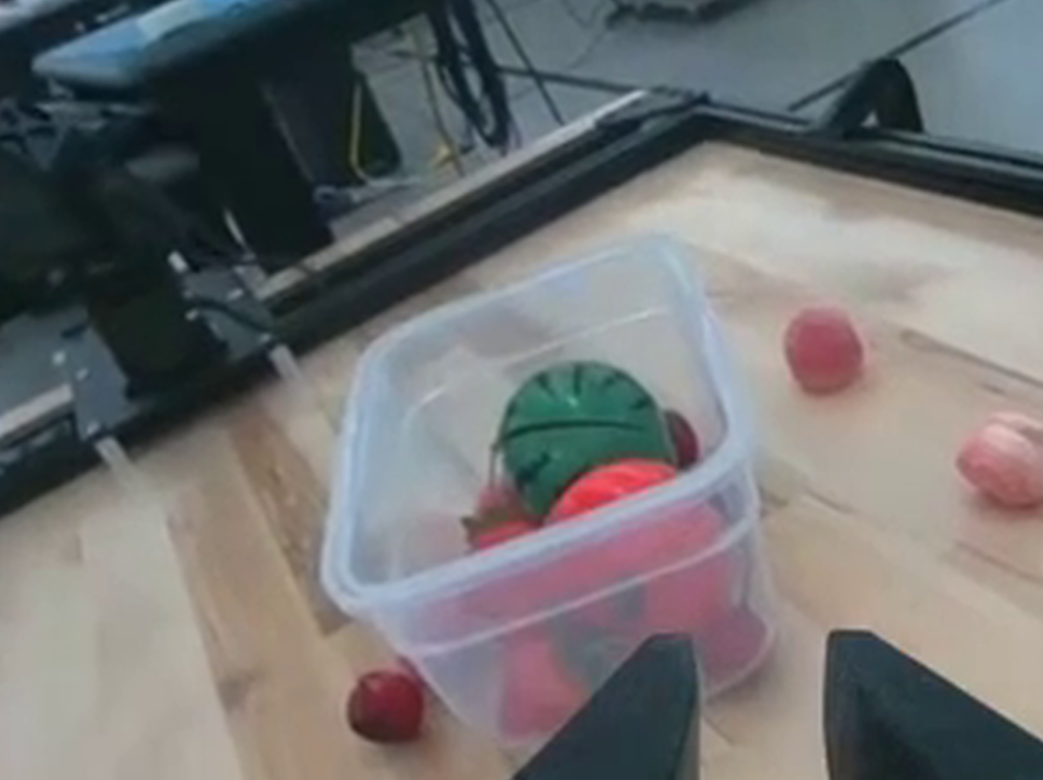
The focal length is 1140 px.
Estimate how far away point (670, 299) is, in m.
0.42
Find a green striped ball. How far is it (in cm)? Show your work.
Pixel: (575, 417)
Opposite edges: (495, 462), (654, 397)
Size in pixels = √((654 - 495)² + (462 - 397)²) = 172 px
True size ≈ 5.9 cm
Depth = focal length · true size / size in pixels = 1140 · 5.9 / 172 = 39.1 cm
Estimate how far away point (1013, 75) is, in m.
3.02
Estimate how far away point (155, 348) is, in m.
0.64
